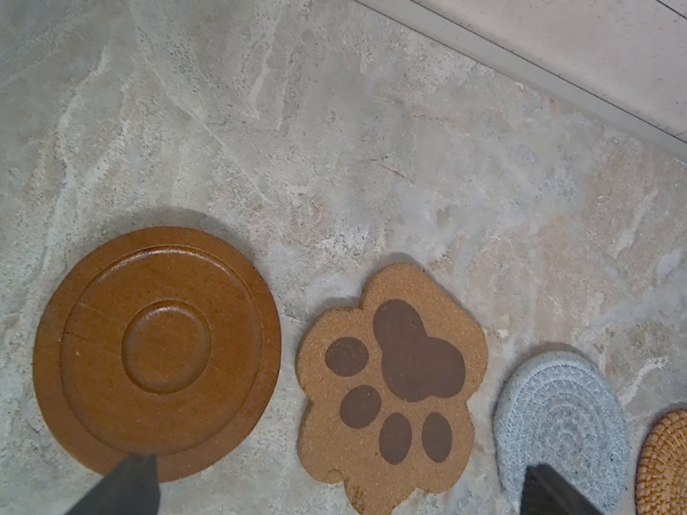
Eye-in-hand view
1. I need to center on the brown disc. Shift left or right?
Left, no doubt.
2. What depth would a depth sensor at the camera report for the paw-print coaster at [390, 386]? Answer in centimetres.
Roughly 26.2 cm.
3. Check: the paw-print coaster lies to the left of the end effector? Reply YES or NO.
NO.
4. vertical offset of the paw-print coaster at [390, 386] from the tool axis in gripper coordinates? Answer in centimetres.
The gripper should go 11.7 cm down.
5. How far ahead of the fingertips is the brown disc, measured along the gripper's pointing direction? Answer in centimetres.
About 10.7 cm, forward only.
